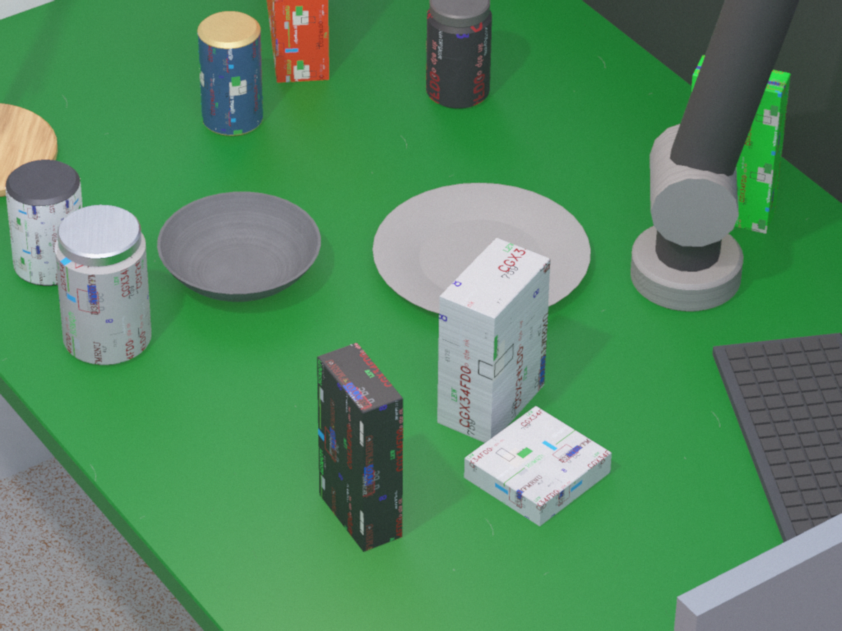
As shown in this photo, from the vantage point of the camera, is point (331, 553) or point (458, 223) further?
point (458, 223)

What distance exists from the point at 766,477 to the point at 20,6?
1096mm

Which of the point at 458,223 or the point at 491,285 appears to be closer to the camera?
the point at 491,285

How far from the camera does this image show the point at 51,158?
3.098 meters

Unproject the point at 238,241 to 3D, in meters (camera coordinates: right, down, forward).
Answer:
(-0.187, -0.076, 3.005)

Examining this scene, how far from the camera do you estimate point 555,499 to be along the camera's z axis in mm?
2697

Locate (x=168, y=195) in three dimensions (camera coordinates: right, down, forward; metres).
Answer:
(-0.265, -0.126, 3.071)

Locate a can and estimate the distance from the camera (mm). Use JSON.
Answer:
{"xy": [230, 73], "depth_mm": 3093}

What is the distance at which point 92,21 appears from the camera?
3313 millimetres

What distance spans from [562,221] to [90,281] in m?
0.520

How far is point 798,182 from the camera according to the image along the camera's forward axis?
309.8 cm

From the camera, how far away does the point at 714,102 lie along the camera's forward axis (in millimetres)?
2796

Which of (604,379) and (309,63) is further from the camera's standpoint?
(309,63)

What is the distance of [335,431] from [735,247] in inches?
21.19

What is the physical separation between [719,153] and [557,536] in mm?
420

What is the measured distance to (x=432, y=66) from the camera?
3.166 metres

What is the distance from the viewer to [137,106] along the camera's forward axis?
3.191 m

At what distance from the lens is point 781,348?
9.420ft
